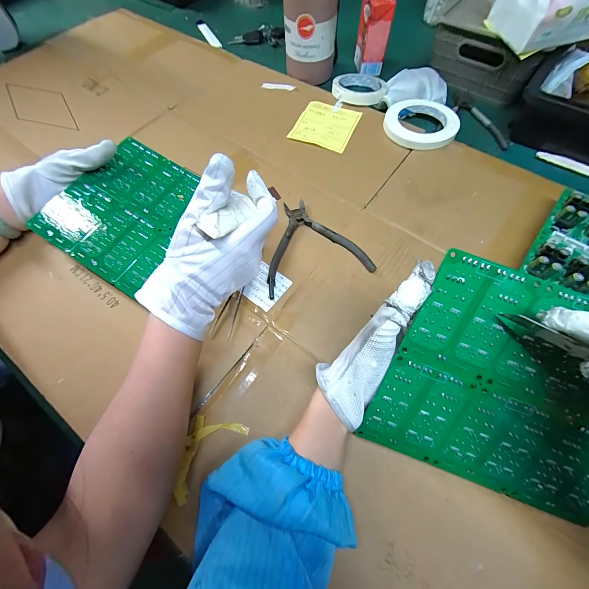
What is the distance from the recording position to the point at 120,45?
0.607 meters

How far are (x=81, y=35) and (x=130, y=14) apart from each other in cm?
11.5

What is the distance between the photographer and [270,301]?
0.343m

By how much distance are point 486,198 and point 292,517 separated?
0.449 metres

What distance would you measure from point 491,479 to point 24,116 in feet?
2.668

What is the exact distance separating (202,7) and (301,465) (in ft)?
3.194

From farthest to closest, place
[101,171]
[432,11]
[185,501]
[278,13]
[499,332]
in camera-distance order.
1. [278,13]
2. [432,11]
3. [101,171]
4. [185,501]
5. [499,332]

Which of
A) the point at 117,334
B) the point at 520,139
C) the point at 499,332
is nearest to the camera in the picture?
the point at 499,332

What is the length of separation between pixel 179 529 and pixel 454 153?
583 millimetres

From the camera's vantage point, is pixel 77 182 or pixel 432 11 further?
pixel 432 11

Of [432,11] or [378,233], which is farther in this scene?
[432,11]

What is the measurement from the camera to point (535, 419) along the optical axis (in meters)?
0.225

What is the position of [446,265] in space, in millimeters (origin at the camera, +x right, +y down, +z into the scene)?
(110, -21, 207)

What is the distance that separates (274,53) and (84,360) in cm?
67.3

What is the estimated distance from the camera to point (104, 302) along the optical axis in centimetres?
34.4

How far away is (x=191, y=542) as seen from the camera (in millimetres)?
246

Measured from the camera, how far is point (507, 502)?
0.828 ft

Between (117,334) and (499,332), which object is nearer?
(499,332)

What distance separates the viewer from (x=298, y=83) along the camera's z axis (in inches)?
20.69

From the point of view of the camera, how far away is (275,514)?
194 millimetres

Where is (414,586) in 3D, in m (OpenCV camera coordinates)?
(0.095, 0.232, 0.227)

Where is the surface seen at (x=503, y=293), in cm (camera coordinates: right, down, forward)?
(15.1, -0.1, 20.6)

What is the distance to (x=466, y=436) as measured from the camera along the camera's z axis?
238 millimetres
